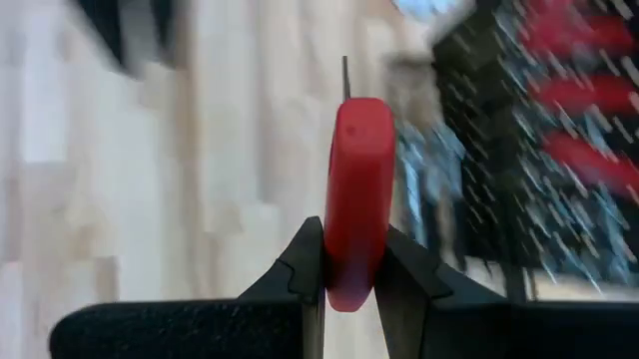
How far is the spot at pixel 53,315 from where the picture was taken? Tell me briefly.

Roughly 0.329 metres from the viewpoint.

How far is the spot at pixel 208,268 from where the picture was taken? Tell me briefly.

Roughly 0.368 metres from the viewpoint.

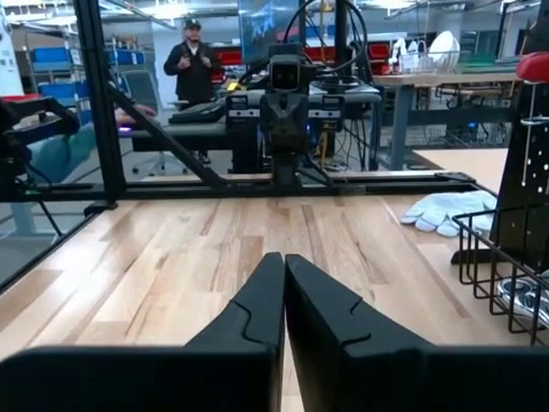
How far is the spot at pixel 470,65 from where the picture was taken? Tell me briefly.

Roughly 2.707 metres from the viewpoint.

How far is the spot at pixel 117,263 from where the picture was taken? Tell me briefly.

Roughly 0.503 metres from the viewpoint.

